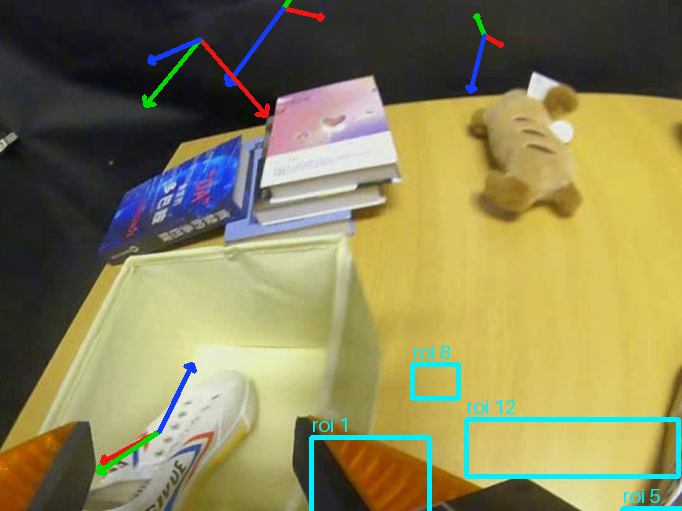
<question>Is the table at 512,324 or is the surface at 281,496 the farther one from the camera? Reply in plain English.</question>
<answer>In this photo, of the table at 512,324 and the surface at 281,496, the more distant one is the table at 512,324.</answer>
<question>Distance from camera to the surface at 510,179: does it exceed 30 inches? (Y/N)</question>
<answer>N.</answer>
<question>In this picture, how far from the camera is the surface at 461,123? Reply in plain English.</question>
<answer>The image puts the surface at 461,123 at a depth of 23.4 inches.</answer>
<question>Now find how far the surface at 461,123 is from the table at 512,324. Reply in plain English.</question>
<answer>The estimated distance from the surface at 461,123 to the table at 512,324 is 14.7 inches.</answer>
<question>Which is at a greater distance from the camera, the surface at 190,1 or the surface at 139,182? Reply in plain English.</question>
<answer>Given the surface at 190,1 and the surface at 139,182, the farther one from the lens is the surface at 139,182.</answer>
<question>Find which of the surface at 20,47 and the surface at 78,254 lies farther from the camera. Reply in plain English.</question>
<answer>Of the surface at 20,47 and the surface at 78,254, the camera is farther from the surface at 78,254.</answer>
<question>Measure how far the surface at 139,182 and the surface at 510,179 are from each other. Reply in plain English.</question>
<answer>From the surface at 139,182 to the surface at 510,179 it is 34.4 inches.</answer>
